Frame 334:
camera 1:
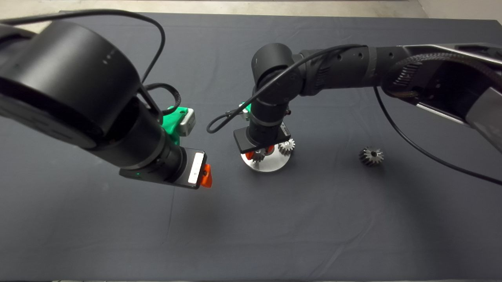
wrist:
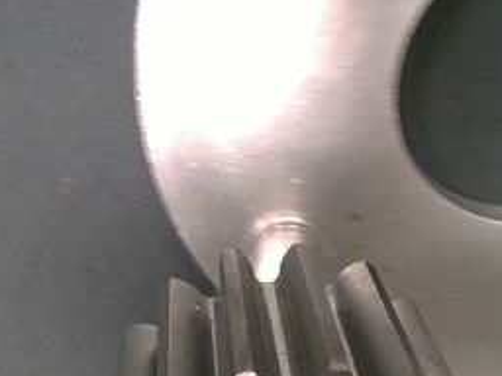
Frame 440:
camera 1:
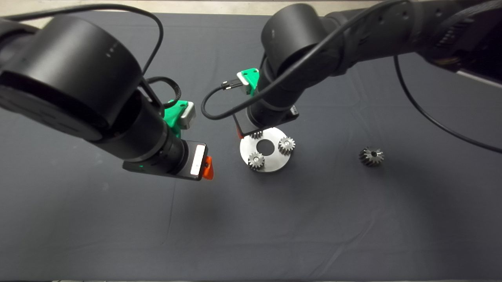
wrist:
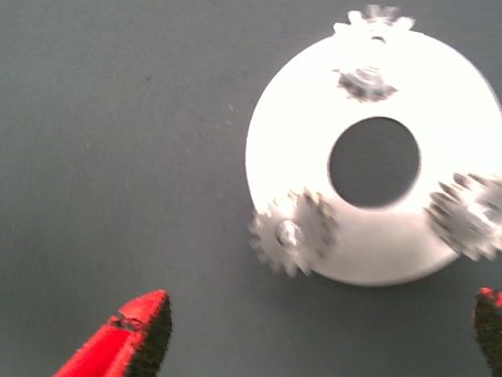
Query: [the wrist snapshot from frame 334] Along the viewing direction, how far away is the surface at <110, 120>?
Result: Approx. 13.8 centimeters
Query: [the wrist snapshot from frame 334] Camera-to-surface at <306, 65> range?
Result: Approx. 12.6 centimeters
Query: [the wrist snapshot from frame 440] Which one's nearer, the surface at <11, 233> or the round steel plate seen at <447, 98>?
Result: The round steel plate seen at <447, 98>
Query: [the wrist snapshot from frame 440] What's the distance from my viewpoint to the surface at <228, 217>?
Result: Approx. 24.4 centimeters
